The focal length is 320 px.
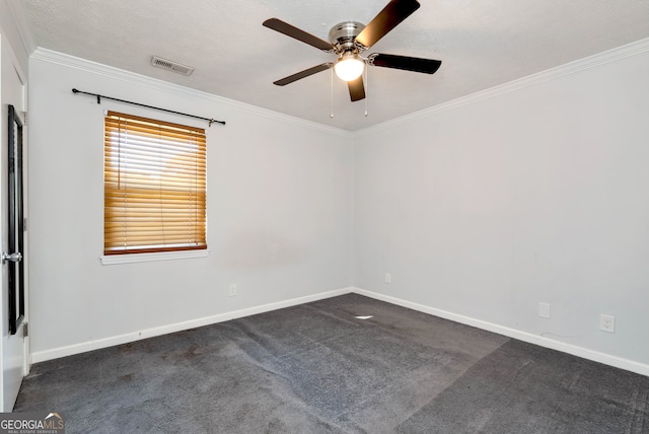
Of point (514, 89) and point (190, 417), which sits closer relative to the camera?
point (190, 417)

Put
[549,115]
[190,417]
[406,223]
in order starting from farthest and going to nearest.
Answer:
[406,223]
[549,115]
[190,417]

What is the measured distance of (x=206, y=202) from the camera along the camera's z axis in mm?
3387

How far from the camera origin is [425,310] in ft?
12.5

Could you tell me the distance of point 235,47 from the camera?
2416 mm

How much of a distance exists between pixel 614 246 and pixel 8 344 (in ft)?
13.6

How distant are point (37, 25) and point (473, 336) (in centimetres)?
433

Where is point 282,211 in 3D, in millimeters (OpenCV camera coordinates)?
(-538, -71, 4043)

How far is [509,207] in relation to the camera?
312cm

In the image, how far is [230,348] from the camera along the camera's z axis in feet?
9.21

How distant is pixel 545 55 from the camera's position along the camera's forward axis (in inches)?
99.7

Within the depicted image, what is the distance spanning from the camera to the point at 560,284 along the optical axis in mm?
2787

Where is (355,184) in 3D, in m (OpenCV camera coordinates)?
(0.47, -0.50, 4.80)

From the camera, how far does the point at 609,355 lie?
2.51 metres

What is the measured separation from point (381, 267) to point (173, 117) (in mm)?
3114

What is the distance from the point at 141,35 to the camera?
2.29m

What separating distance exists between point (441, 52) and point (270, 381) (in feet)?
9.18

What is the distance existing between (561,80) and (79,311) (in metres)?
4.59

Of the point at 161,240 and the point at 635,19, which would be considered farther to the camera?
the point at 161,240

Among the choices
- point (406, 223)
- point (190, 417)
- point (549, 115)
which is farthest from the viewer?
point (406, 223)

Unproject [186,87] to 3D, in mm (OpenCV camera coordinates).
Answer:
(-1405, -1312, 3209)

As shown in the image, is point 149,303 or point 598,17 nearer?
point 598,17

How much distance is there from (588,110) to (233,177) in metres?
3.40
